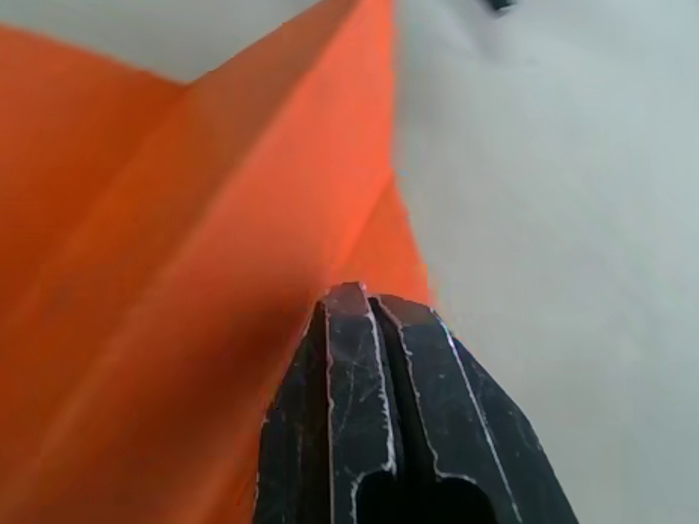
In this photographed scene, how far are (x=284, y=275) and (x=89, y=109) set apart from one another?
0.058 metres

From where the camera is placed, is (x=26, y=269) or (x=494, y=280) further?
(x=494, y=280)

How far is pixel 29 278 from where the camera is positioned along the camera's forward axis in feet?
0.345

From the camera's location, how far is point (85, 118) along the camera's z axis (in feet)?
0.394

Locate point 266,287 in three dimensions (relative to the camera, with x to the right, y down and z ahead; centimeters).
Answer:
(-1.4, 0.4, 9.9)

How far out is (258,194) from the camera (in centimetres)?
9.5

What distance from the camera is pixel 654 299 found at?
0.181 m

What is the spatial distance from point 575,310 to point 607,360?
0.015 meters

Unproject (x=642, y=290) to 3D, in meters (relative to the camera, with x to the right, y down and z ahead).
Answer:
(0.087, 0.008, 0.179)

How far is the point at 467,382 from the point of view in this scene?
0.068m

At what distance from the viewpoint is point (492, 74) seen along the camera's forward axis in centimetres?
19.4

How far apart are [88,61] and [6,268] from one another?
53 mm

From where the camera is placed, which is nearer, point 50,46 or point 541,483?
point 541,483

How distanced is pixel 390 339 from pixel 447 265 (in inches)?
2.76

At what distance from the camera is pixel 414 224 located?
144 mm

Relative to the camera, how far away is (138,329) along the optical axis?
8.5cm

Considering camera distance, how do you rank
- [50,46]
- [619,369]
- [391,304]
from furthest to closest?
1. [619,369]
2. [50,46]
3. [391,304]

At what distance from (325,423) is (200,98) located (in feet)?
0.274

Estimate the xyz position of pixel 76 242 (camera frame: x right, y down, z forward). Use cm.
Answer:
(-5.0, -0.4, 10.6)

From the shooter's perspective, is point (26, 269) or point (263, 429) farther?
point (26, 269)

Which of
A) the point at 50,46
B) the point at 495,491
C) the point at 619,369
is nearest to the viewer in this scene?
the point at 495,491

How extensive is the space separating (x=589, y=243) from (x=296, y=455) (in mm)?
141

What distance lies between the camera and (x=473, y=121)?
17.5 centimetres
